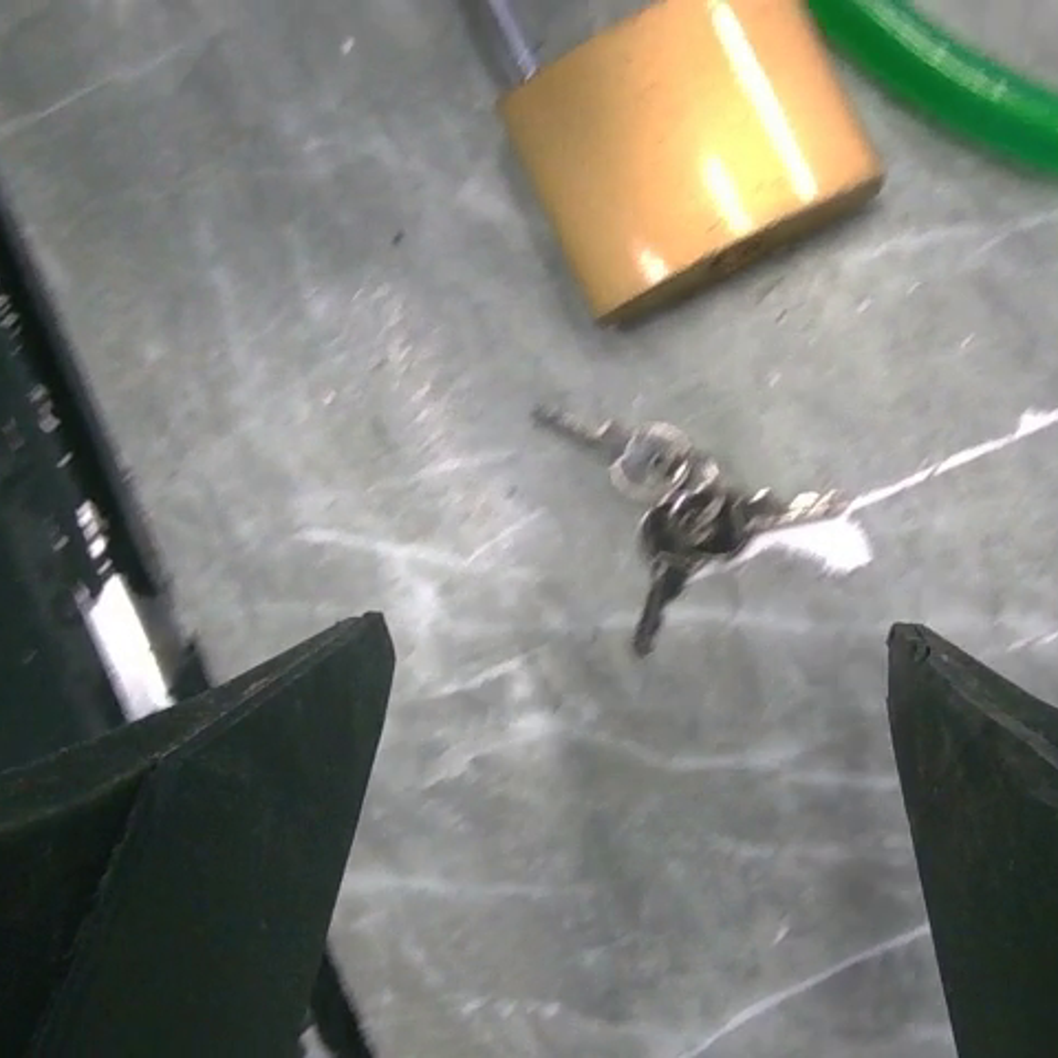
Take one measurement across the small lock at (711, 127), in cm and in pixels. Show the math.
Real size ≈ 5.5 cm
Opposite edges: (544, 208), (834, 69)
Apparent size = √((834 - 544)² + (208 - 69)²) = 322 px
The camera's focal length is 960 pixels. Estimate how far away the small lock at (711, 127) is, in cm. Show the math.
Distance from the camera = focal length × real size / apparent size = 960 × 5.5 / 322 = 16.4 cm
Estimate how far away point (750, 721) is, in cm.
18.4
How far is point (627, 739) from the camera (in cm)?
18.7
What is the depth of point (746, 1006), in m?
0.186
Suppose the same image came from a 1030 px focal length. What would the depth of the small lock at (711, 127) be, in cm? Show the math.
Distance from the camera = focal length × real size / apparent size = 1030 × 5.5 / 322 = 17.6 cm
